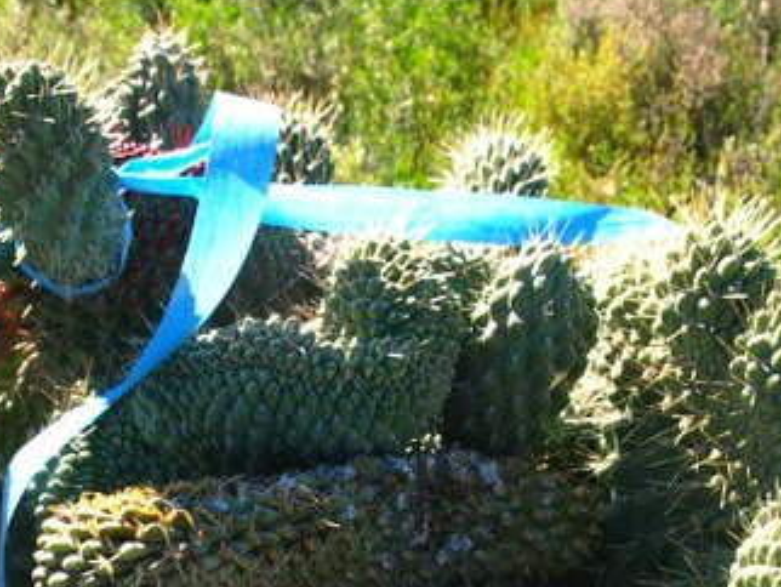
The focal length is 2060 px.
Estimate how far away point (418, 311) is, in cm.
88.2
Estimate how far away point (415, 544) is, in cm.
88.0
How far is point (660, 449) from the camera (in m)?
0.916
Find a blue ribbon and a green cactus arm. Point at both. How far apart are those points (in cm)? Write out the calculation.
Blue ribbon: pixel (187, 311), depth ~ 90.3 cm
Green cactus arm: pixel (304, 539), depth ~ 86.5 cm
Difference across the image ~ 11.3 cm
Depth difference = 90.3 - 86.5 = 3.8 cm
Total distance = sqrt(difference across the image**2 + depth difference**2) = sqrt(11.3**2 + 3.8**2) = 11.9 cm
